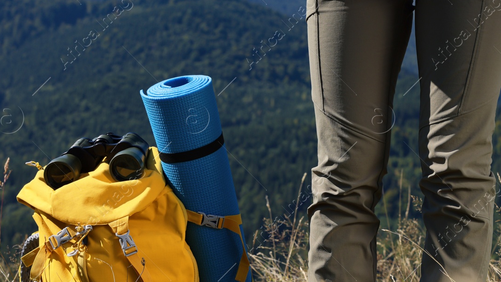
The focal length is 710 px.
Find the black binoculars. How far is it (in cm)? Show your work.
Location: (93, 155)
Opposite edges: (45, 171), (149, 147)
Size in the image = √((149 − 45)² + (171 − 147)²) = 107 px
Physical size ≈ 19.8 cm
Distance from the camera = focal length × physical size / size in the image = 710 × 19.8 / 107 = 131.4 cm
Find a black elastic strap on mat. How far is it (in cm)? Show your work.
Location: (193, 152)
Opposite edges: (160, 160), (224, 142)
Size in the image = √((224 − 160)² + (160 − 142)²) = 66 px
Physical size ≈ 12.1 cm
Distance from the camera = focal length × physical size / size in the image = 710 × 12.1 / 66 = 130.2 cm
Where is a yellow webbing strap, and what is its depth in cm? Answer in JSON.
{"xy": [132, 253], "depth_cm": 121.8}
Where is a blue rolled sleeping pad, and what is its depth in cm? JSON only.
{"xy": [208, 196], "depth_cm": 132.1}
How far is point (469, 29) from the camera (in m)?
1.017
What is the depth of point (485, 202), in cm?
108.4
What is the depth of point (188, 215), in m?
1.317
